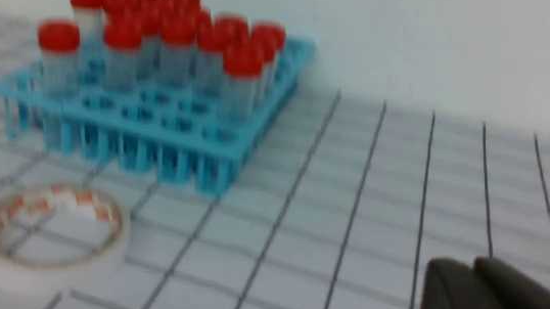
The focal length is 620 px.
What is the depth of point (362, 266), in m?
0.39
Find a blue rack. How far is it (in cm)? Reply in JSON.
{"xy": [167, 128], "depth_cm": 42.5}
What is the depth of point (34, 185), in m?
0.41
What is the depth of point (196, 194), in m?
0.43
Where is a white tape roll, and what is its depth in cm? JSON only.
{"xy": [24, 276], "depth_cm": 32.6}
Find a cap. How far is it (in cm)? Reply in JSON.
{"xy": [57, 36], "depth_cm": 40.8}
